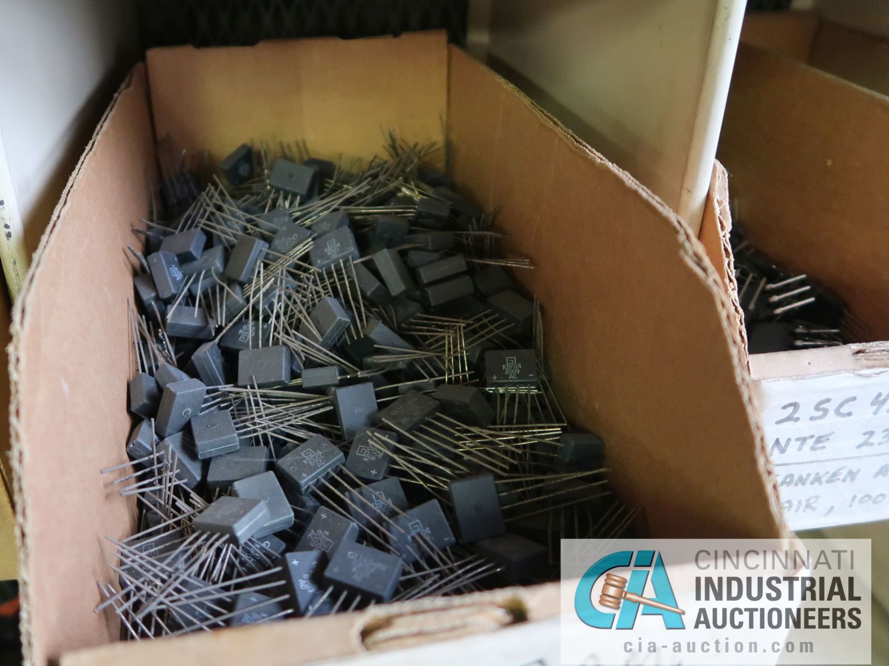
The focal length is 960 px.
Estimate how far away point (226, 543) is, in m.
0.29
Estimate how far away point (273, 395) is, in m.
0.35
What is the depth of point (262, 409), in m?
0.34
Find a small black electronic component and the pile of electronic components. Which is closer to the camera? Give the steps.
Small black electronic component: pixel (364, 570), depth ≈ 27.0 cm
Pile of electronic components: pixel (336, 402), depth ≈ 33.6 cm
Comparison: 27.0 < 33.6
Answer: small black electronic component
